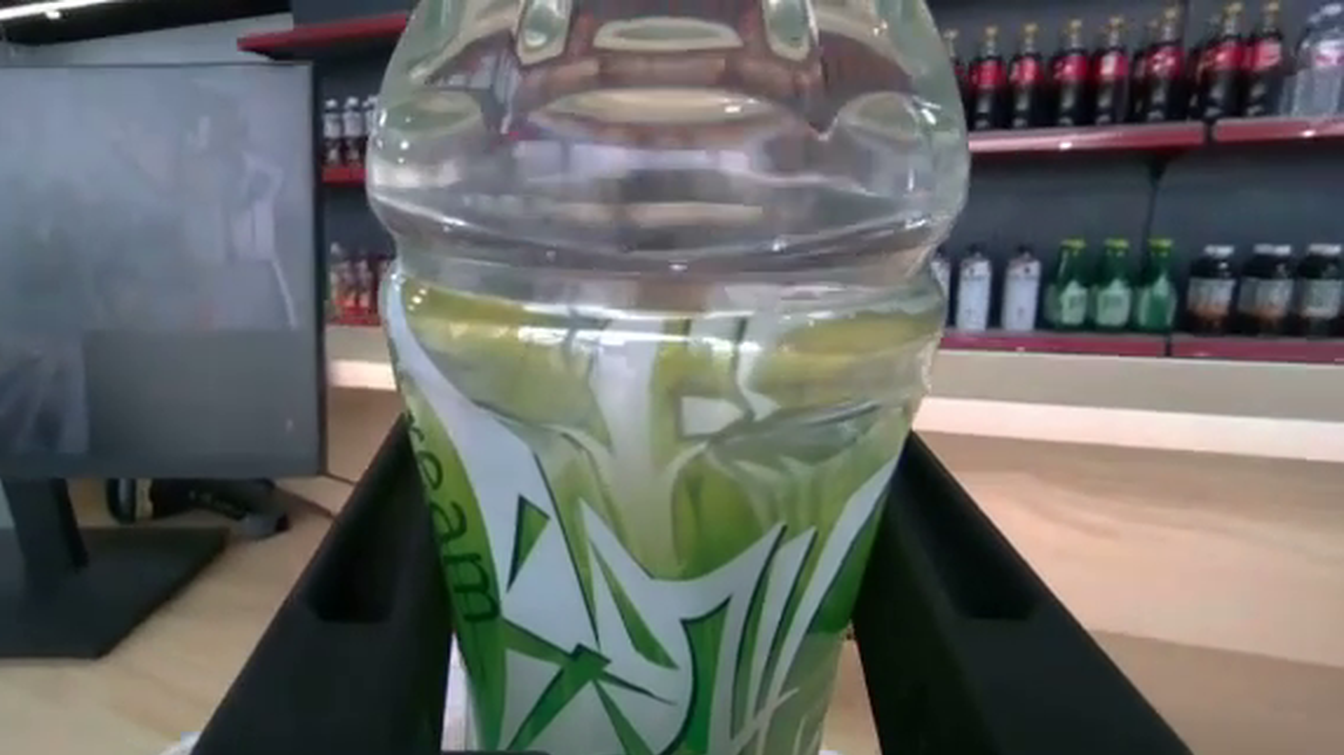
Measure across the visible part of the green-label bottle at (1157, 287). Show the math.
Physical size ≈ 18.6 cm
Opposite edges: (1152, 332), (1163, 239)
Size in pixels = √((1163 − 1152)² + (332 − 239)²) = 94 px
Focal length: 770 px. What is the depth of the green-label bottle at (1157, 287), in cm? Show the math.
Depth = focal length × physical size ÷ size in pixels = 770 × 18.6 ÷ 94 = 152.4 cm
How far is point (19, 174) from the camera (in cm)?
52.1
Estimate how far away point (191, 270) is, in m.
0.515
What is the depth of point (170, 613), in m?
0.560
